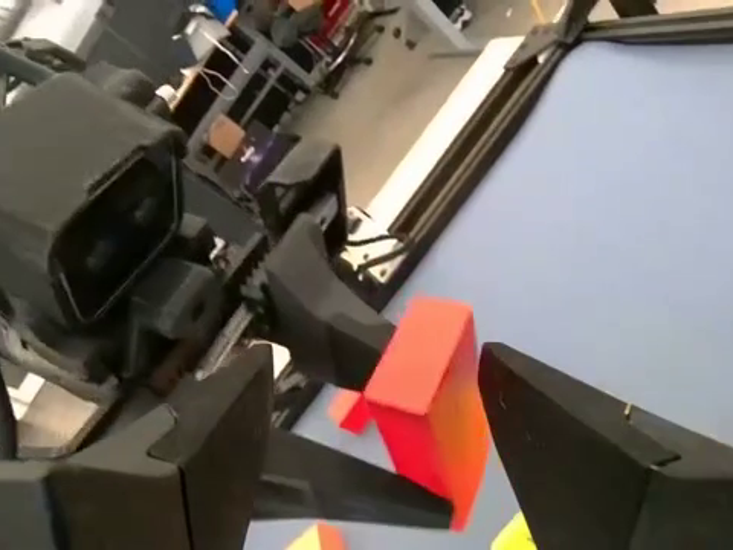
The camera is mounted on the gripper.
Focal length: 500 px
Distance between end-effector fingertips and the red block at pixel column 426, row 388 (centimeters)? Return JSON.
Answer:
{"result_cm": 1.3}
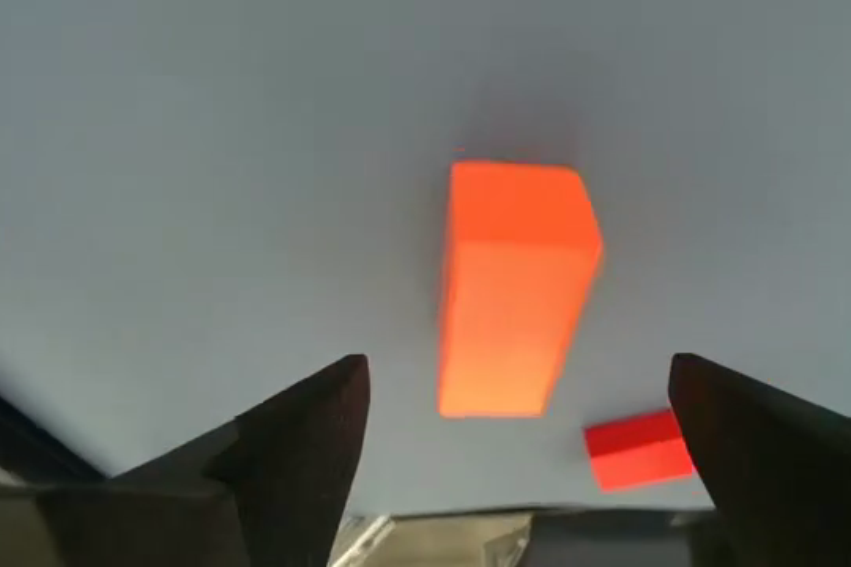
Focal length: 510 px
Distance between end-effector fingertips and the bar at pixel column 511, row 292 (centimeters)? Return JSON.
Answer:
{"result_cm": 1.9}
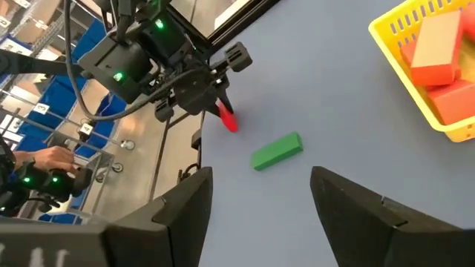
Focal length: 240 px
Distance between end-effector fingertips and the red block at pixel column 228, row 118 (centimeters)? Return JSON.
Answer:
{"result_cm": 32.5}
